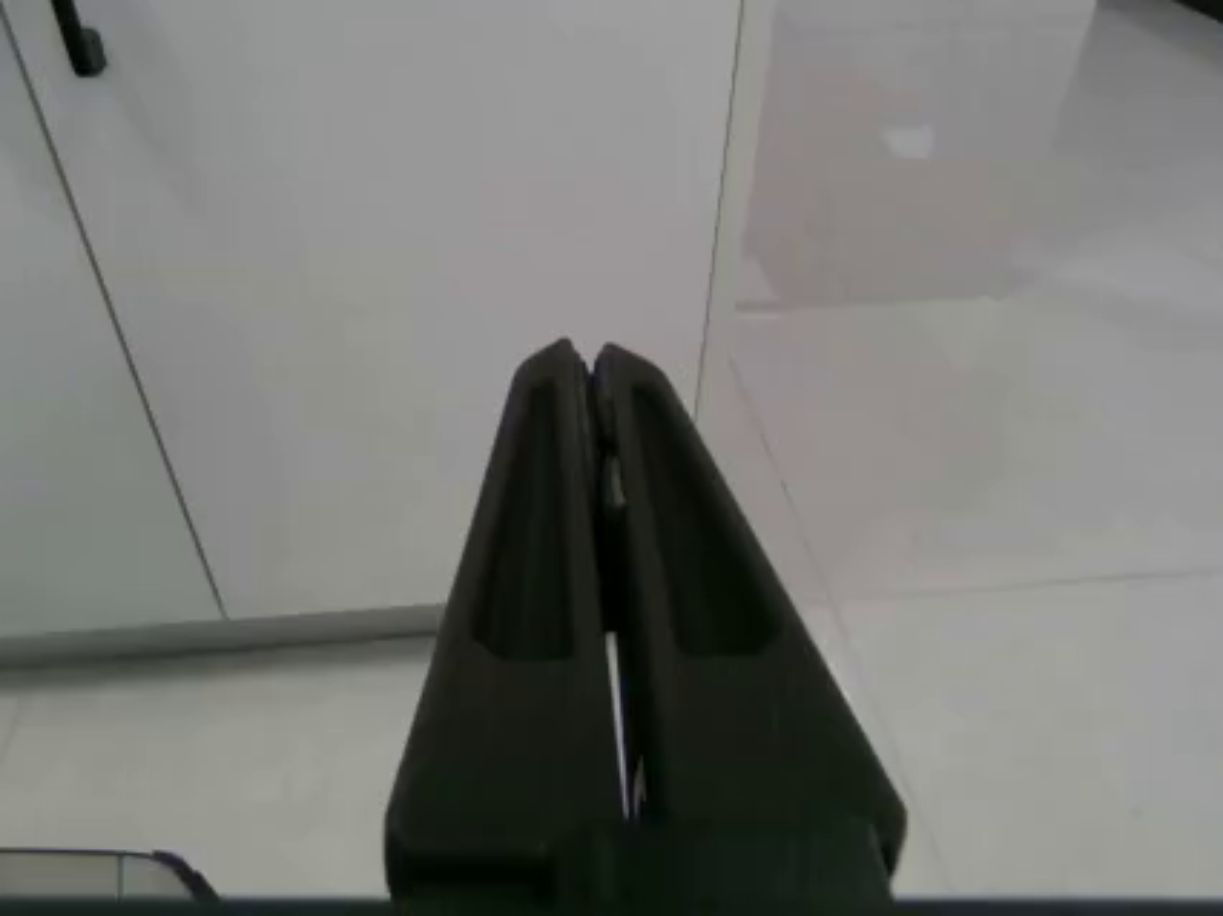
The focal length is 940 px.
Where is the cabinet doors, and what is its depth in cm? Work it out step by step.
Pixel: (328, 228)
Edge pixels: (93, 248), (707, 248)
Size in pixels = 707 − 93 = 614 px
Physical size ≈ 37.8 cm
Depth = focal length × physical size / size in pixels = 940 × 37.8 / 614 = 57.9 cm
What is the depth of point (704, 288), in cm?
61.0
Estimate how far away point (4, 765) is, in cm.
81.3
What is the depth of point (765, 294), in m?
1.260
